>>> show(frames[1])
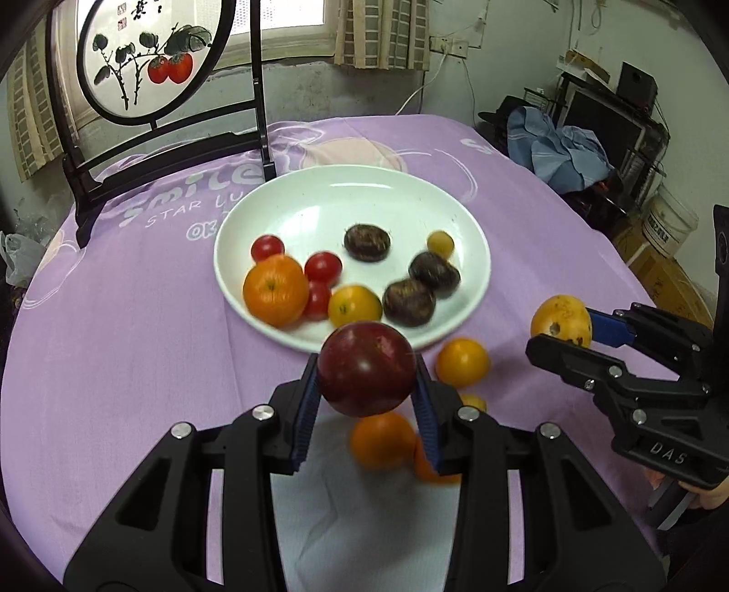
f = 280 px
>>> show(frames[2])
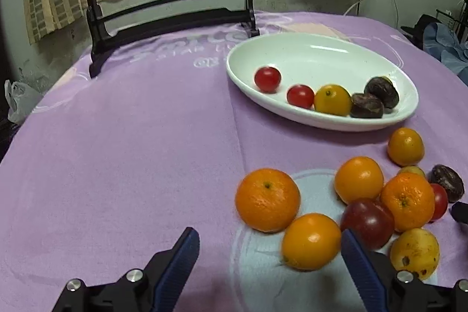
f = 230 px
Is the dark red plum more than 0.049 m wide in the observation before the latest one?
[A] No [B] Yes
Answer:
[A]
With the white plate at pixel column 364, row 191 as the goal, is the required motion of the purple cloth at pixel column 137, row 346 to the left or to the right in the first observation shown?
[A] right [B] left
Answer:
[A]
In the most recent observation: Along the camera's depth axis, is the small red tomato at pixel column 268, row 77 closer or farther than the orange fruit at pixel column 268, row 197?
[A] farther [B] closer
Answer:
[A]
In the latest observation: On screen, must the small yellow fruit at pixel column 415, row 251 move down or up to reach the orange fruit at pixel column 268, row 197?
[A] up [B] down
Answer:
[A]
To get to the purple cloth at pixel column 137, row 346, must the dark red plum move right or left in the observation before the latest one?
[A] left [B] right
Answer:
[A]
